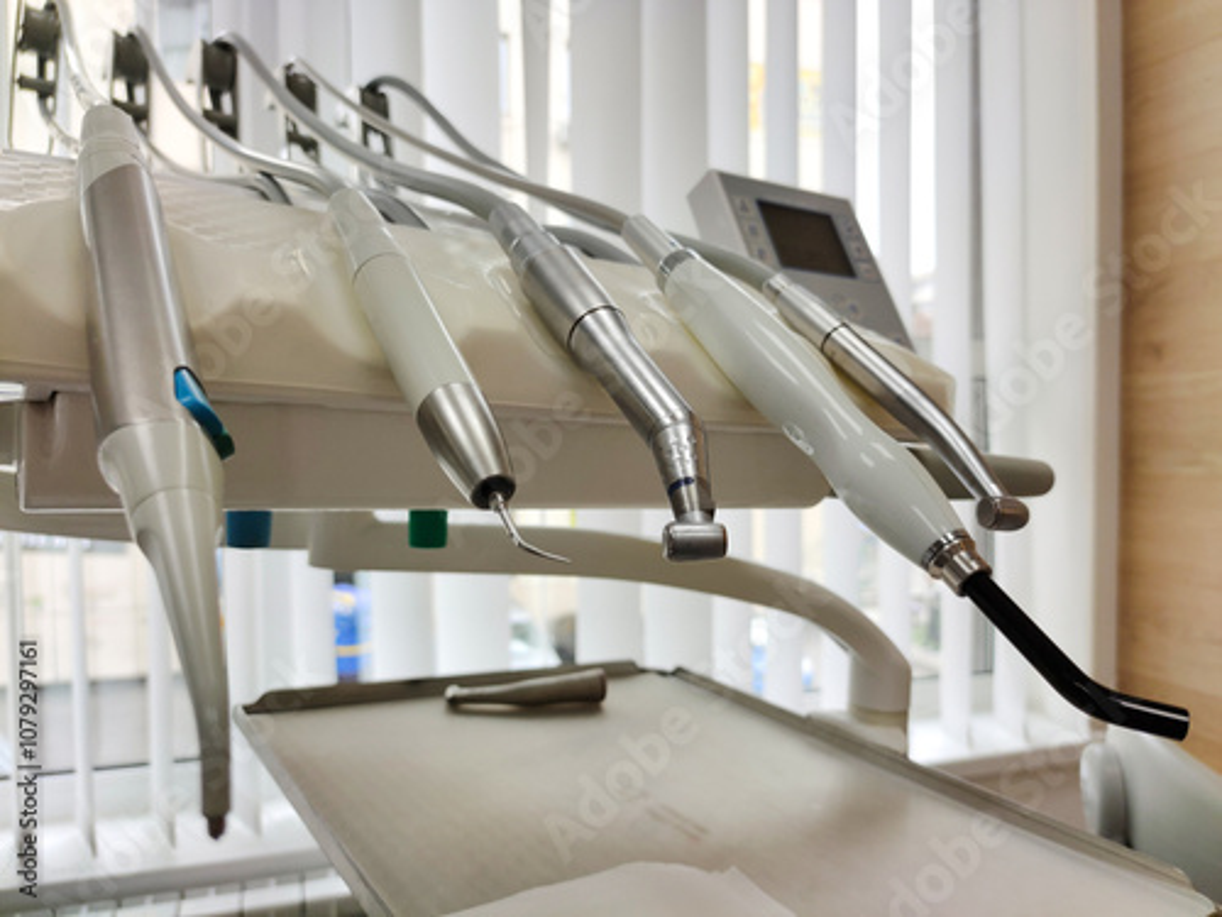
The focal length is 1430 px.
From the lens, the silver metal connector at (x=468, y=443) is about 41 cm away.
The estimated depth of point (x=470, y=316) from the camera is 50 cm.
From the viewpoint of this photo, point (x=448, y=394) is 42 cm away.
